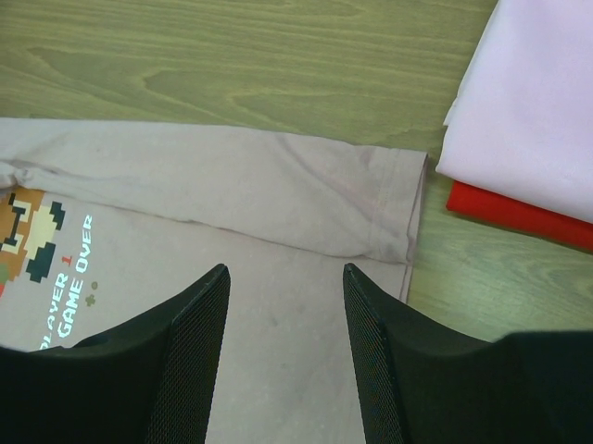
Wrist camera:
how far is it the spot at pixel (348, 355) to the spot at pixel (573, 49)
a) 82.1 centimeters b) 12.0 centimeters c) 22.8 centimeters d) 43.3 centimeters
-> c) 22.8 centimeters
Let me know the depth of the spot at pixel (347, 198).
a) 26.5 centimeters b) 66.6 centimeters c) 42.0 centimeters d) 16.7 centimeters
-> a) 26.5 centimeters
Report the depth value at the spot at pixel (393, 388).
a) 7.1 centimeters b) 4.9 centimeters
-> a) 7.1 centimeters
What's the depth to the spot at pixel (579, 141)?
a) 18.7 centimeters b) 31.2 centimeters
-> a) 18.7 centimeters
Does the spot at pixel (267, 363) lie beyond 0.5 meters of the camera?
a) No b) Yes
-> a) No
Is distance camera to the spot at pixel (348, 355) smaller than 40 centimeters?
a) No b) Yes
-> b) Yes
